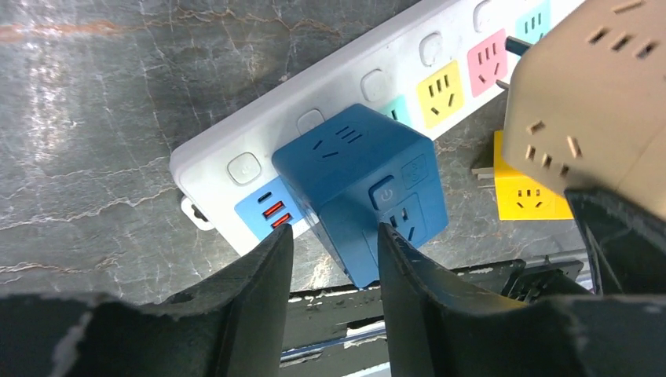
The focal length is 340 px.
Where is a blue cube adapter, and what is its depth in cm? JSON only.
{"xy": [353, 173], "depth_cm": 14.0}
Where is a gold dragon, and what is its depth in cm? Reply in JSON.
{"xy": [598, 94], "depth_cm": 9.3}
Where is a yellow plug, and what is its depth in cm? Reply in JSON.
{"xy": [527, 197], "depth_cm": 27.2}
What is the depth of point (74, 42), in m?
0.143
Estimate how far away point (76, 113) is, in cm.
15.4
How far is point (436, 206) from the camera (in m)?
0.165
